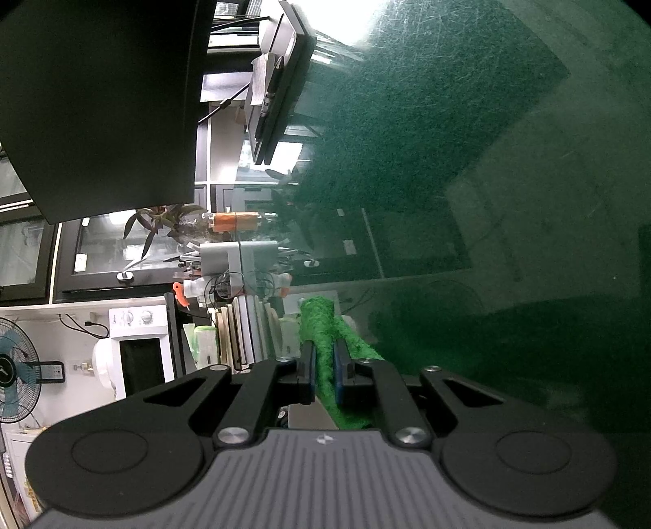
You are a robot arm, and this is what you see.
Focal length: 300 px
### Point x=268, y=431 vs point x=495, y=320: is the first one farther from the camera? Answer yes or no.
No.

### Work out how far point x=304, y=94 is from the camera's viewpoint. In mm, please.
263 mm.

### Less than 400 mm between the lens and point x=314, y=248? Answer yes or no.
Yes.

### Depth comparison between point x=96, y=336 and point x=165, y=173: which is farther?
Point x=96, y=336.

